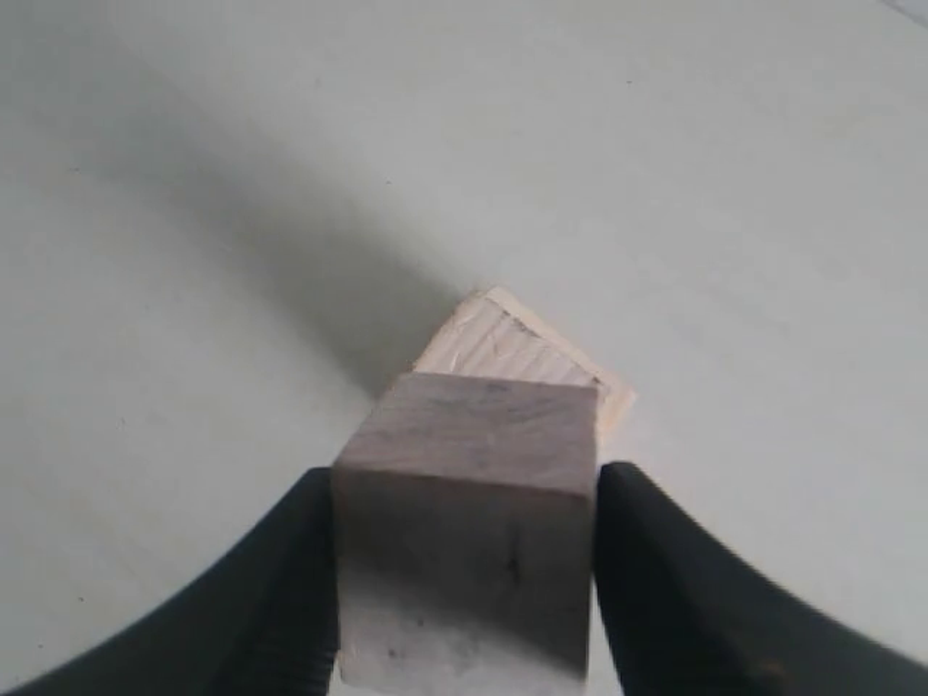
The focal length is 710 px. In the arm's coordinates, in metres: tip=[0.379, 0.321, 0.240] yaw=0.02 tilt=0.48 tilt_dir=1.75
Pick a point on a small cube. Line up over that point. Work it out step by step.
Small cube: pixel (467, 550)
Where the gripper would land: (471, 521)
Error right in the image ≈ 0.001 m
Error up in the image ≈ 0.000 m
Image right, in the arm's axes = (cos(yaw), sin(yaw)) = (cos(0.02), sin(0.02)) = (1.000, 0.020)
Image up, in the arm's axes = (-sin(yaw), cos(yaw)) = (-0.020, 1.000)
Move = error right × image right + error up × image up = 0.001 × (1.000, 0.020) + 0.000 × (-0.020, 1.000) = (0.001, 0.000) m
Target = tip + move = (0.379, 0.321) + (0.001, 0.000) = (0.380, 0.321) m
Length of the move = √(0.001² + 0.000²) = 0.001 m
Lined up already (within 0.02 m)? 0.001 < 0.02, so yes
